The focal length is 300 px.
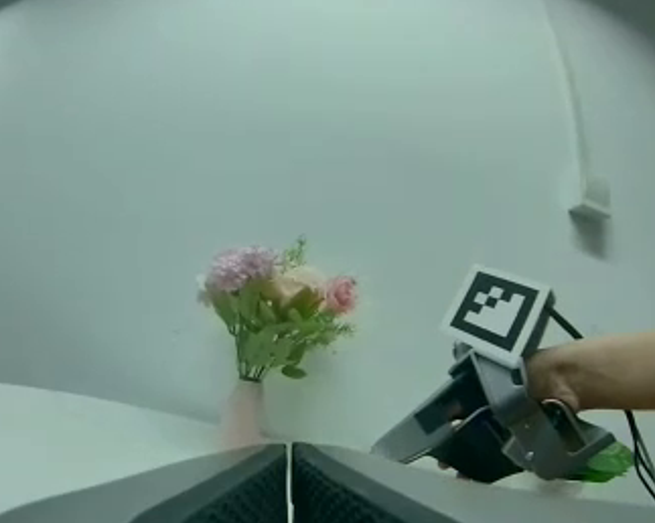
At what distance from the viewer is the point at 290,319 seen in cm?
37.2

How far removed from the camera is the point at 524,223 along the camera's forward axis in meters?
0.579

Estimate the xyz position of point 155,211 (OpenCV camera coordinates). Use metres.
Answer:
(-0.355, -0.111, 0.579)

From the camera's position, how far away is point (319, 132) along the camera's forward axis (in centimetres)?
61.2

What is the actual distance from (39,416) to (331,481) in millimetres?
498

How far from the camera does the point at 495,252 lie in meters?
0.566

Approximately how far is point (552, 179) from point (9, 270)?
4.330ft

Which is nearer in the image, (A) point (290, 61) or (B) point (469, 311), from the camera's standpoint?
(B) point (469, 311)

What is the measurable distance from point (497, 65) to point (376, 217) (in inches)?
20.66

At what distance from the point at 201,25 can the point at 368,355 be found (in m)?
0.922

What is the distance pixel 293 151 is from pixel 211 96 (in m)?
0.249

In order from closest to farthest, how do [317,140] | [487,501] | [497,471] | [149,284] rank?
[487,501] → [497,471] → [149,284] → [317,140]

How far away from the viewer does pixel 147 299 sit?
1.775 ft

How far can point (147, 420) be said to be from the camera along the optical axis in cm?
41.4

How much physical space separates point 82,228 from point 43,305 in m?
0.209

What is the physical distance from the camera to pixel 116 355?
1.695ft

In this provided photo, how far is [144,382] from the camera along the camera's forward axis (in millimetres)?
508

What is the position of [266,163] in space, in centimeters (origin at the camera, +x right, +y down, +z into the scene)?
(-11.8, -19.9, 59.8)

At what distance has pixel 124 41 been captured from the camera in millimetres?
697

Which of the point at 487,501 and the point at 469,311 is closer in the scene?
the point at 487,501

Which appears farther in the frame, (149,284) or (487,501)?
(149,284)

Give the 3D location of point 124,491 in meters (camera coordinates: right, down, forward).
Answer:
(-0.051, 0.059, 0.055)

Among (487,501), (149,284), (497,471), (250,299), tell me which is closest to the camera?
(487,501)
